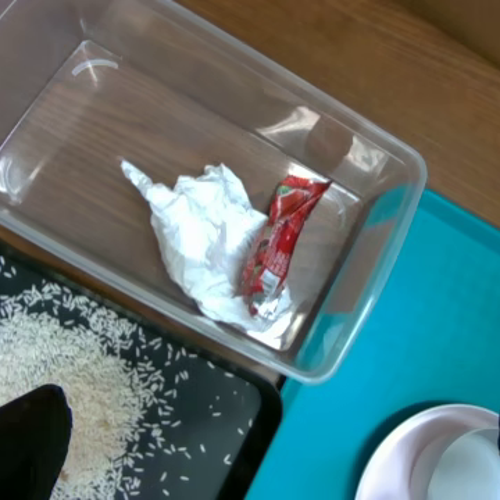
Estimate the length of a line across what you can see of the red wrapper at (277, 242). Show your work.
Physical size: about 3.1 cm
Edges: (258, 234), (293, 249)
Apparent size = sqrt((293 - 258)^2 + (249 - 234)^2) = 38 px
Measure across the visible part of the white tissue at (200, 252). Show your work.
Physical size: about 8.3 cm
Edges: (167, 268), (262, 225)
Apparent size = sqrt((262 - 167)^2 + (268 - 225)^2) = 104 px
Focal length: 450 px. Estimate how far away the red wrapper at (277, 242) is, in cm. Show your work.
Distance = focal length * physical size / apparent size = 450 * 3.1 / 38 = 36.7 cm
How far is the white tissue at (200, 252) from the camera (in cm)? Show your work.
Distance = focal length * physical size / apparent size = 450 * 8.3 / 104 = 35.9 cm
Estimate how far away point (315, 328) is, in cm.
37.9
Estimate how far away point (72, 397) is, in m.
0.345
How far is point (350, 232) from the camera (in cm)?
40.9
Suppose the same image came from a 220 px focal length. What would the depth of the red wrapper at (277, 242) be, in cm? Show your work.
Distance = focal length * physical size / apparent size = 220 * 3.1 / 38 = 17.9 cm
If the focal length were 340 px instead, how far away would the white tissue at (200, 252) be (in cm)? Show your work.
Distance = focal length * physical size / apparent size = 340 * 8.3 / 104 = 27.1 cm
